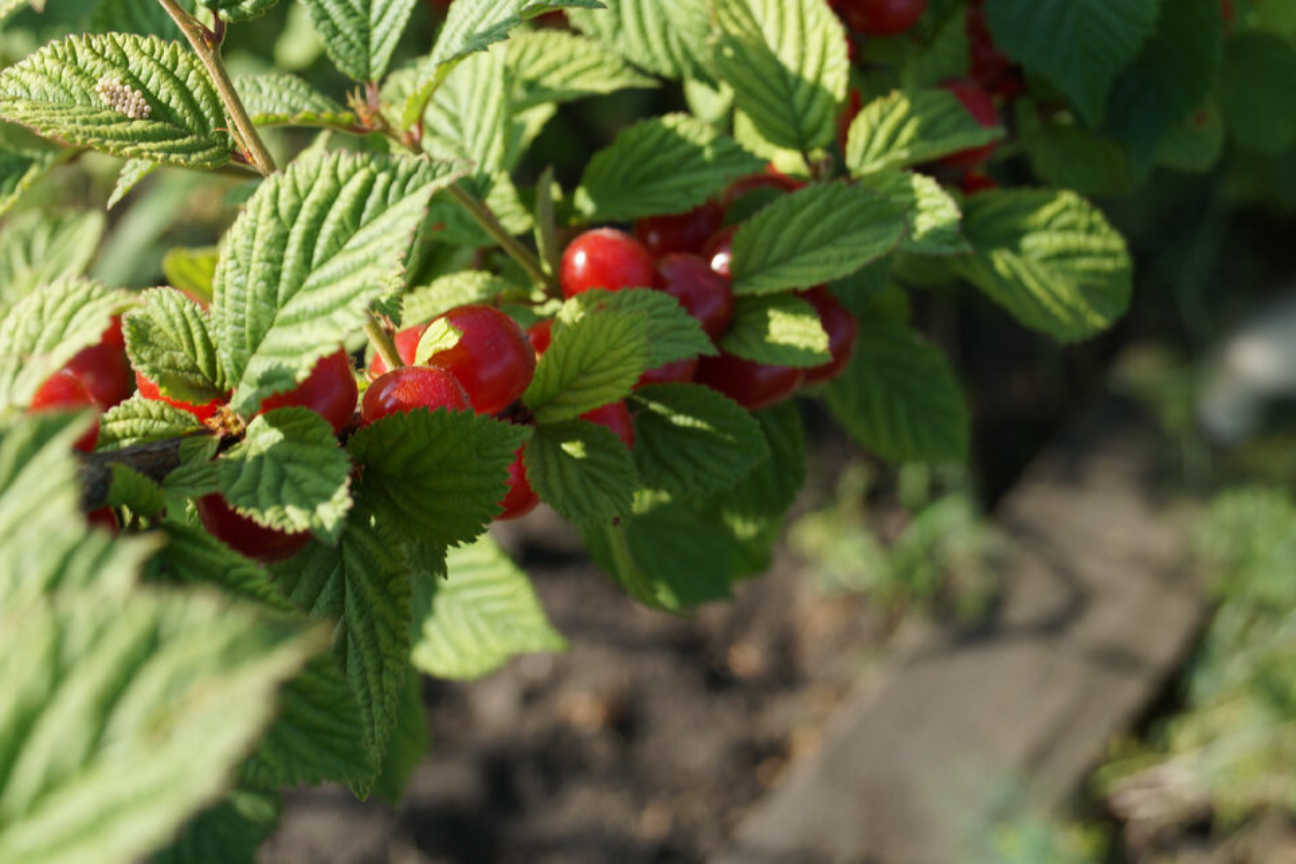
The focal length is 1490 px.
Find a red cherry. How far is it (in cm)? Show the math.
Position in the image: (488, 356)
Opposite edges: (461, 307), (509, 402)
Apparent size = √((509 − 461)² + (402 − 307)²) = 106 px
Physical size ≈ 1.2 cm
Distance = focal length × physical size ÷ apparent size = 1490 × 1.2 ÷ 106 = 16.9 cm
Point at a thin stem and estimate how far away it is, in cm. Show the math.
Position in the image: (504, 237)
Opposite edges: (449, 186), (558, 292)
Apparent size = √((558 − 449)² + (292 − 186)²) = 152 px
Physical size ≈ 2.0 cm
Distance = focal length × physical size ÷ apparent size = 1490 × 2.0 ÷ 152 = 19.6 cm
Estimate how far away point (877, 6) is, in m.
0.23
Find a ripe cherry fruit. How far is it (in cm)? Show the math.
Position in the image: (748, 380)
Opposite edges: (697, 371), (797, 389)
Apparent size = √((797 − 697)² + (389 − 371)²) = 102 px
Physical size ≈ 1.4 cm
Distance = focal length × physical size ÷ apparent size = 1490 × 1.4 ÷ 102 = 20.5 cm
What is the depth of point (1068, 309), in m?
0.22
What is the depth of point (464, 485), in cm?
15.5
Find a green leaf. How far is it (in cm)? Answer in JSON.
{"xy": [118, 98], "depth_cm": 15.9}
